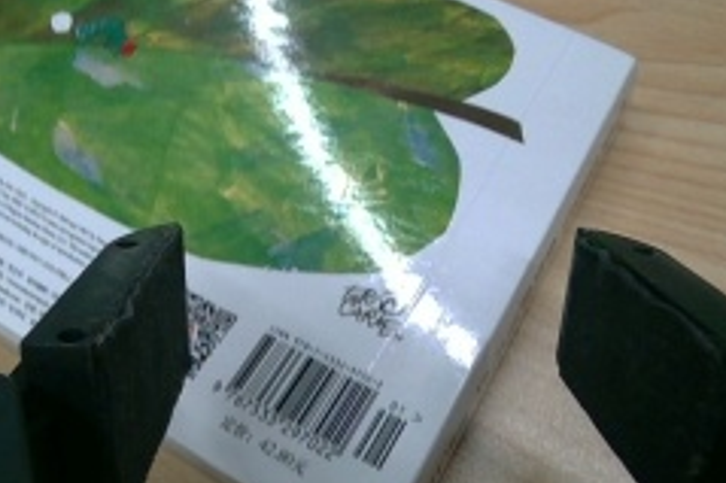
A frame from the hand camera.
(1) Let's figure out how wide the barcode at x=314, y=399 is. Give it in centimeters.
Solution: 1.3 centimeters.
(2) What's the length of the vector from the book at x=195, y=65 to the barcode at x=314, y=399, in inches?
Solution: 3.4 inches.
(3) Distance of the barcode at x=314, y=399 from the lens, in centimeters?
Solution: 11.7 centimeters.
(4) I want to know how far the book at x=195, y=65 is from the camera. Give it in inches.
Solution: 6.2 inches.
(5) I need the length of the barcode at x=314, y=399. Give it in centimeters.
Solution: 2.3 centimeters.
